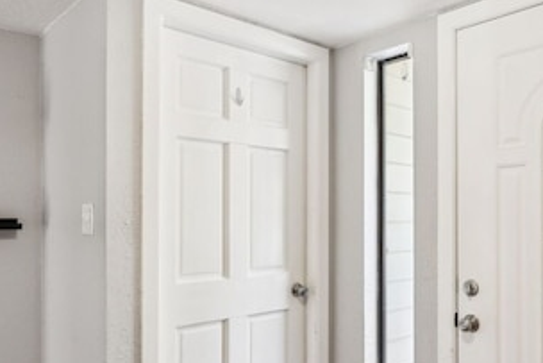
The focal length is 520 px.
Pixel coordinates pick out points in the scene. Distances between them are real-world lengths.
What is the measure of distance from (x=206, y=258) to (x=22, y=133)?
1054 millimetres

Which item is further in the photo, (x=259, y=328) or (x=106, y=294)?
(x=259, y=328)

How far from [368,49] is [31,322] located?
6.58 ft

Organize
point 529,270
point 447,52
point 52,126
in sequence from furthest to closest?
point 52,126 > point 447,52 > point 529,270

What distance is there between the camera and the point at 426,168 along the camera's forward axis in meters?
2.09

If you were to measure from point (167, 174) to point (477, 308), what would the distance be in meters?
1.31

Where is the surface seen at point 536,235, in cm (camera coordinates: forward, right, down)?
(169, 92, 19)

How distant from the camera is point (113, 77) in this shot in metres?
1.93

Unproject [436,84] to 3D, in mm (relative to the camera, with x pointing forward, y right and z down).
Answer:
(2070, 677, -387)

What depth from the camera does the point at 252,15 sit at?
2.25 m

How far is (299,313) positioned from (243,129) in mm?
913

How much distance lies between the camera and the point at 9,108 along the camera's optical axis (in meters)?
2.49

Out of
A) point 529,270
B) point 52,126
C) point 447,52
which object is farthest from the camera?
point 52,126

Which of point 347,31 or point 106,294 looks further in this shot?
point 347,31

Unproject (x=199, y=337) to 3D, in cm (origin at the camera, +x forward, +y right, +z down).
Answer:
(214, -29, 65)

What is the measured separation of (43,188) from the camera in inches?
98.3

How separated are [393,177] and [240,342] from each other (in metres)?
1.06

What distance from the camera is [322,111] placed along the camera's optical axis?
8.20 ft

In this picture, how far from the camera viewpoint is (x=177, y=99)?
7.02 feet

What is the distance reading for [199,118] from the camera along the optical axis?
2.18 meters

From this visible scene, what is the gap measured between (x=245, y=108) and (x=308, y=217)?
1.96 feet

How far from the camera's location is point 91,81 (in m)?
2.04

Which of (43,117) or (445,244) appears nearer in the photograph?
(445,244)
